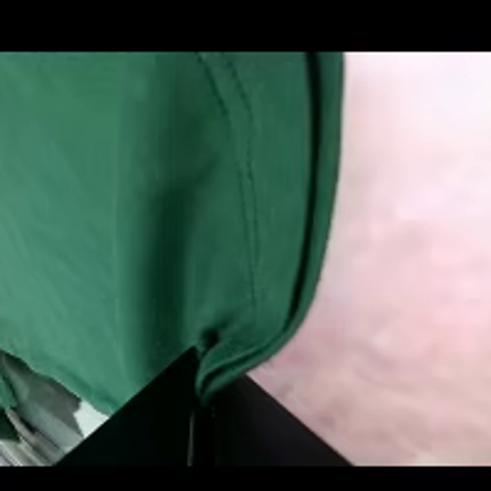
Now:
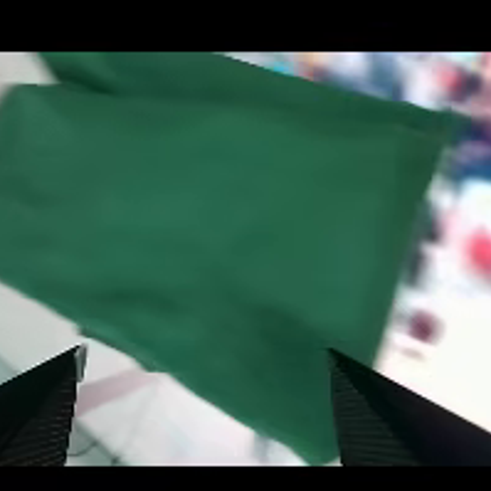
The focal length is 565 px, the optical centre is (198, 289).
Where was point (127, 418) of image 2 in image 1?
out of view
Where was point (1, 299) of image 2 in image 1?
out of view
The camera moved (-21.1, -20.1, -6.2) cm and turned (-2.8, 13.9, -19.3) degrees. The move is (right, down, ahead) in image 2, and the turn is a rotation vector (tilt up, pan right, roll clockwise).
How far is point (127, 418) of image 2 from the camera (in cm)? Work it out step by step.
Same point in image 1: out of view, so can't triangulate
Depth ≈ 42.6 cm
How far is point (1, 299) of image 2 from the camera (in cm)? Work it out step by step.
Same point in image 1: out of view, so can't triangulate
Depth ≈ 52.5 cm
